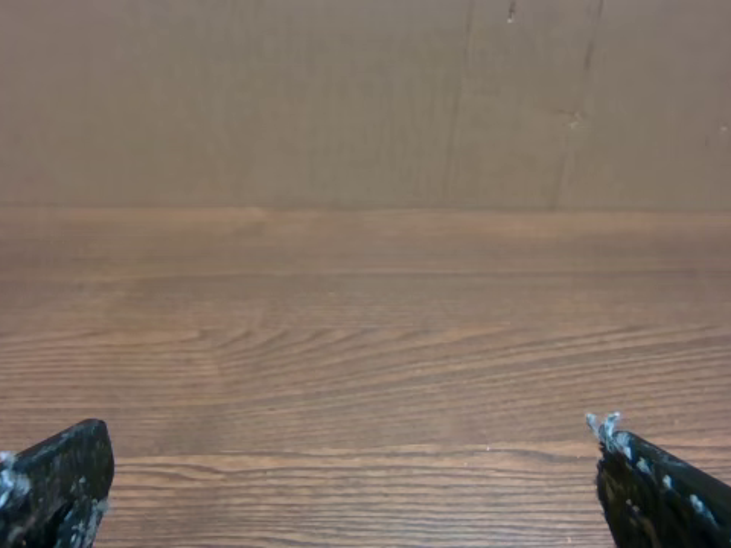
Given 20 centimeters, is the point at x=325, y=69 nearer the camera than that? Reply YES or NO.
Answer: NO.
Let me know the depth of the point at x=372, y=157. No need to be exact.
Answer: About 60 centimeters.
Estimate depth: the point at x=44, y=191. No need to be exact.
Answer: About 59 centimeters.
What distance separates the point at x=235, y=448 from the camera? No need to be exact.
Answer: About 30 centimeters.
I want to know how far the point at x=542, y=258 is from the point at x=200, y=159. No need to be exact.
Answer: About 40 centimeters.
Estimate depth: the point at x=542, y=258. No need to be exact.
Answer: About 52 centimeters.
